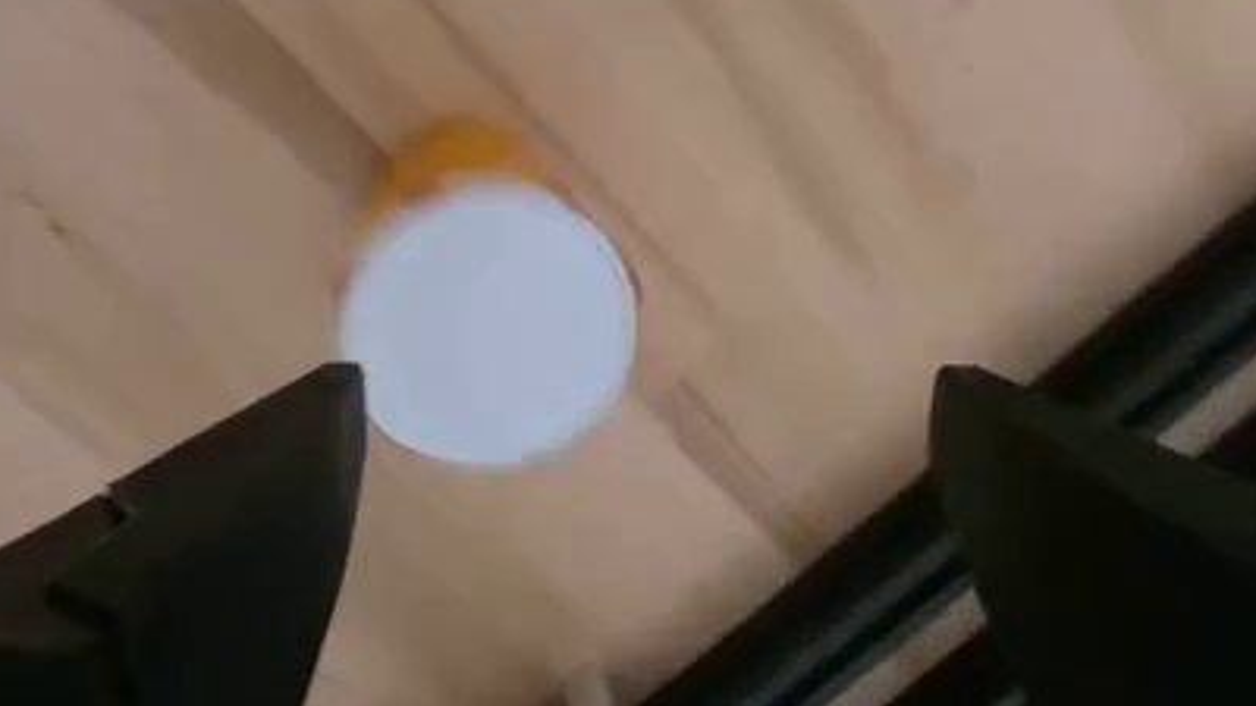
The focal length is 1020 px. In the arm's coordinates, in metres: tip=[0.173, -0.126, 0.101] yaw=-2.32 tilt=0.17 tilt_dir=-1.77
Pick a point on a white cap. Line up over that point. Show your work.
White cap: at (491, 290)
Going straight down, the gripper lands at: (587, 255)
Offset right in the image: about -0.015 m
Offset up in the image: about -0.004 m
Image right, in the arm's axes = (cos(yaw), sin(yaw)) = (cos(-2.32), sin(-2.32)) = (-0.681, -0.732)
Image up, in the arm's axes = (-sin(yaw), cos(yaw)) = (0.732, -0.681)
Move = offset right * image right + offset up * image up = -0.015 * (-0.681, -0.732) + (-0.004) * (0.732, -0.681) = (0.007, 0.014) m
Target = tip + move = (0.173, -0.126) + (0.007, 0.014) = (0.180, -0.112) m
Distance to move = sqrt(0.007^2 + 0.014^2) = 0.016 m
Lined up before the move (within 0.02 m)? 0.016 < 0.02, so yes
